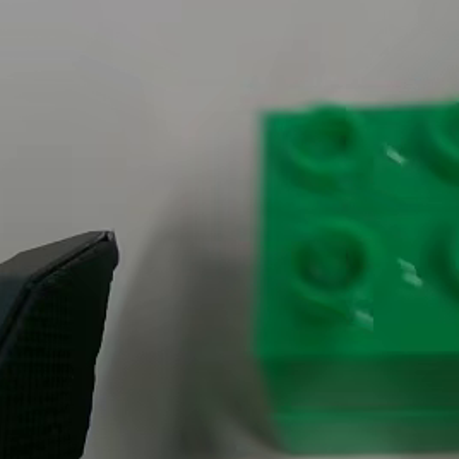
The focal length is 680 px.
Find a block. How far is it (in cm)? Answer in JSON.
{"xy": [418, 290], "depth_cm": 7.2}
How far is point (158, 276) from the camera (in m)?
0.111
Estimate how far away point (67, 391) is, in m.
0.079
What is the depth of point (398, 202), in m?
0.078
